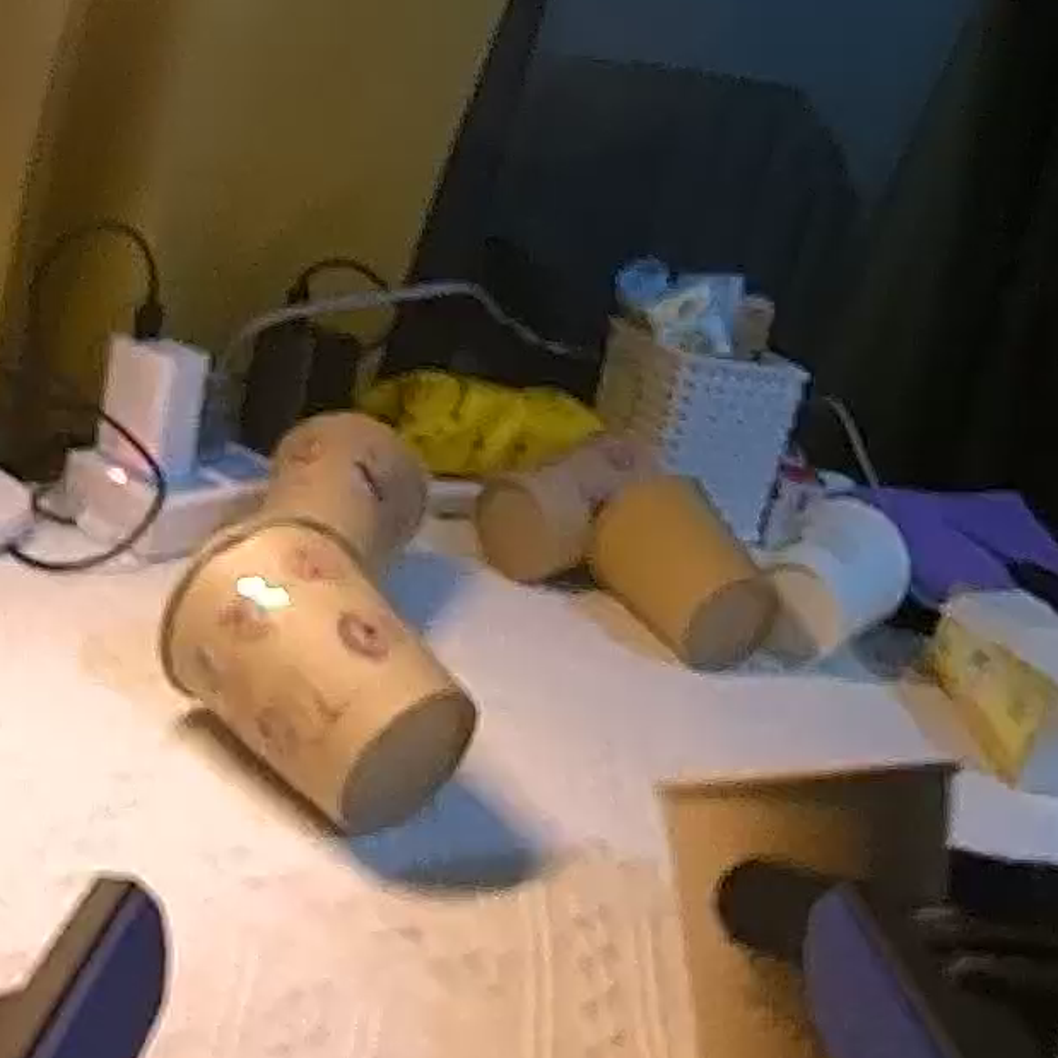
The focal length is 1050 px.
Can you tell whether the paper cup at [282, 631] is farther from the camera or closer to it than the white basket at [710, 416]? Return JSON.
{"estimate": "closer"}
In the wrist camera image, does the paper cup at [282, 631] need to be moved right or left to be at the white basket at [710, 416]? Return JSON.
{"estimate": "right"}
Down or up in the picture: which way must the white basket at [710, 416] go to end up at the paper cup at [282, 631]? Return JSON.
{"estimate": "down"}
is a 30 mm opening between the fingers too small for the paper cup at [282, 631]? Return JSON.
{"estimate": true}
